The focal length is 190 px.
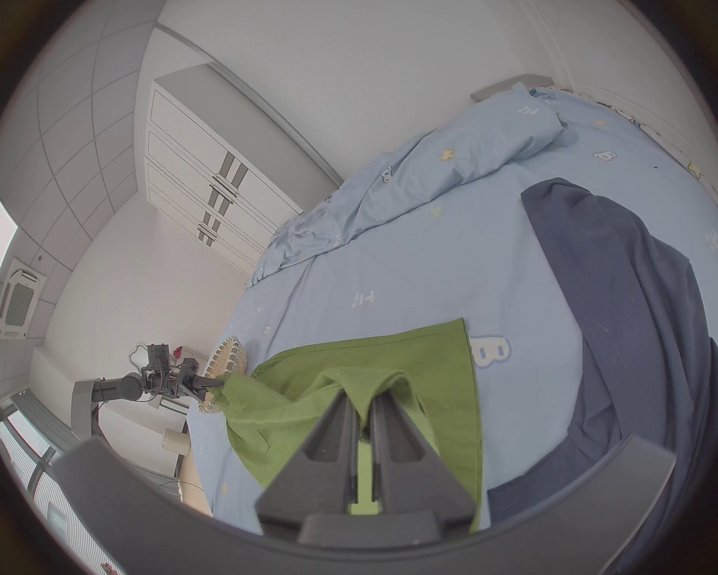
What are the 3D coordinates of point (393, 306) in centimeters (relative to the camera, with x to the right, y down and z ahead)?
(5.6, 2.8, 30.5)

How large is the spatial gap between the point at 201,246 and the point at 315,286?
2.375m

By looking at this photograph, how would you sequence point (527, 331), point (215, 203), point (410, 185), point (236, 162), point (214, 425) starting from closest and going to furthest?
point (527, 331), point (410, 185), point (214, 425), point (236, 162), point (215, 203)

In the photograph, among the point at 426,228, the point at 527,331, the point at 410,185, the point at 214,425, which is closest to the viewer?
the point at 527,331

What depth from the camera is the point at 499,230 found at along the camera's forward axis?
24.3 centimetres

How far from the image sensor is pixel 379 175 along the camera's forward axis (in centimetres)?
52.1

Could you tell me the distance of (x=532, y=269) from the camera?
7.25 inches

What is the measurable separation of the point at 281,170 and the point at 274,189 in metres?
0.163

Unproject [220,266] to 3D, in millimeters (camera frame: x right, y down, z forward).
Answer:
(-1766, -275, 2161)

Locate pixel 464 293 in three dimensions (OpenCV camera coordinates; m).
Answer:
(0.139, 0.007, 0.235)

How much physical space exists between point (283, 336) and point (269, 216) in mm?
1189

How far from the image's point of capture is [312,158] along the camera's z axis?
136.6 cm

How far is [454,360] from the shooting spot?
0.644 ft

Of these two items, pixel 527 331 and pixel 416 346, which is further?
pixel 416 346

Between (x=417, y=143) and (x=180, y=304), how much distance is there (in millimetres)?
2965

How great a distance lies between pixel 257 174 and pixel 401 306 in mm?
1270

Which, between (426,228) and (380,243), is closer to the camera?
(426,228)

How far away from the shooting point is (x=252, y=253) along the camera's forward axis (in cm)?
185.8

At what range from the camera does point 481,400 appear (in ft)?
0.513

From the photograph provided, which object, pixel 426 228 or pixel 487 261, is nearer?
pixel 487 261

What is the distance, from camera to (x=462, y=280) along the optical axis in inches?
9.72

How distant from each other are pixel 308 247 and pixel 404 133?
3.567 feet

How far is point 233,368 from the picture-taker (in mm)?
460
